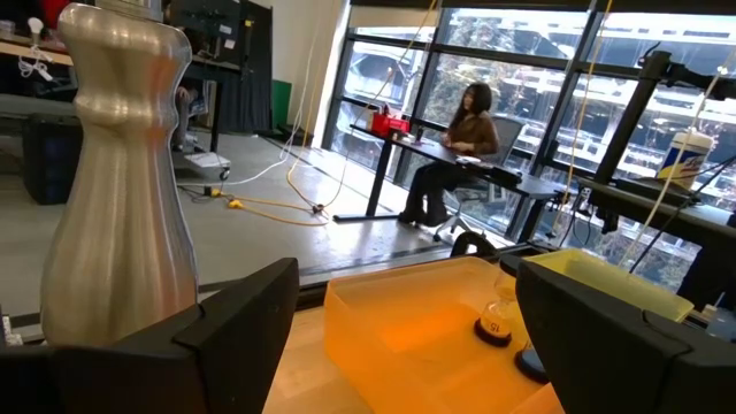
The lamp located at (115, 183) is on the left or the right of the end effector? left
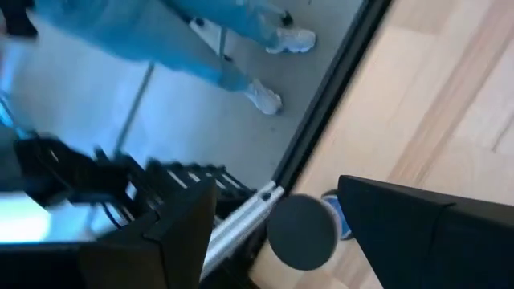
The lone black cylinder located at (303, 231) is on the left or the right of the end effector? right
